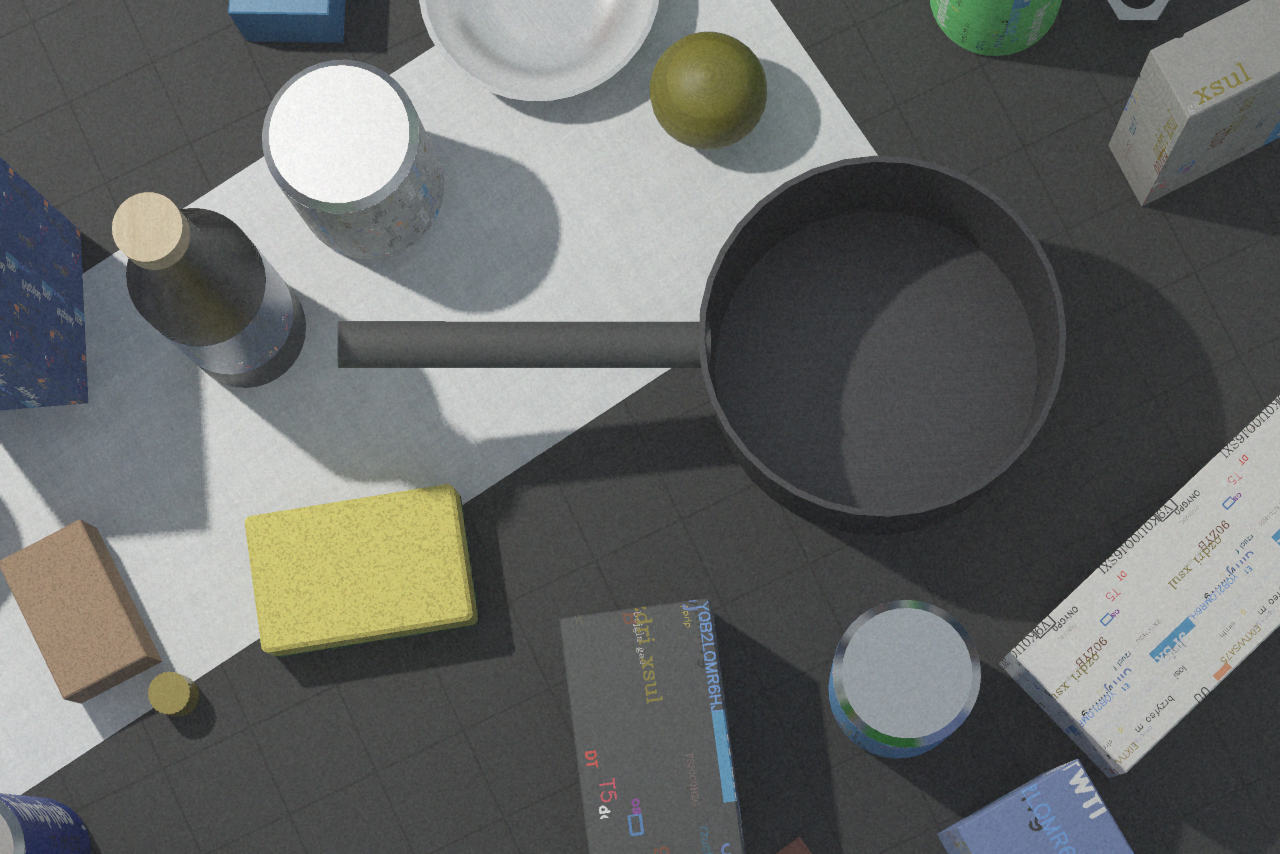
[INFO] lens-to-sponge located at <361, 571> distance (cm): 140
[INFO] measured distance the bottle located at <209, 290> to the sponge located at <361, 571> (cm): 18
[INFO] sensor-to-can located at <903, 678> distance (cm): 129
